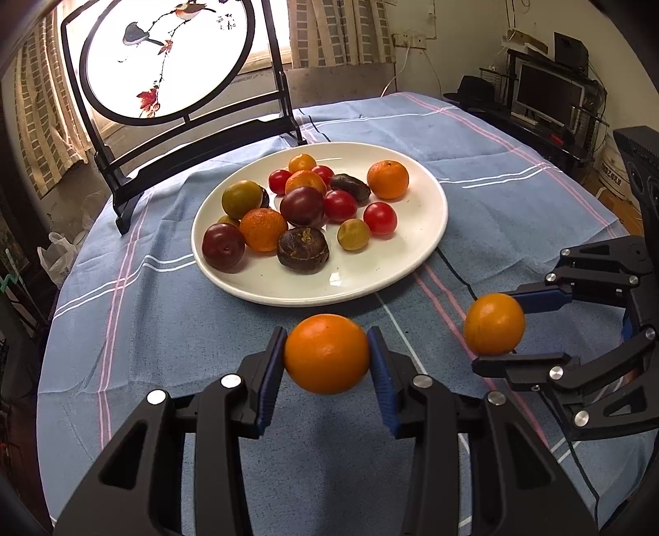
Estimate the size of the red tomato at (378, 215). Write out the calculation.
Physical size ≈ 3.1 cm
Endpoints: (371, 204), (390, 233)
Apparent size = √((390 − 371)² + (233 − 204)²) = 35 px
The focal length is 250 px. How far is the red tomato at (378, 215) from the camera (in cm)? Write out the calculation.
Depth = focal length × physical size ÷ apparent size = 250 × 3.1 ÷ 35 = 22.1 cm
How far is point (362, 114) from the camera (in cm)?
50.9
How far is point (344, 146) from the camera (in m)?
0.31
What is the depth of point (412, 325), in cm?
17.5
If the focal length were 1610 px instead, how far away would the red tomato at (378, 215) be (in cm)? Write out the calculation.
Depth = focal length × physical size ÷ apparent size = 1610 × 3.1 ÷ 35 = 142.6 cm
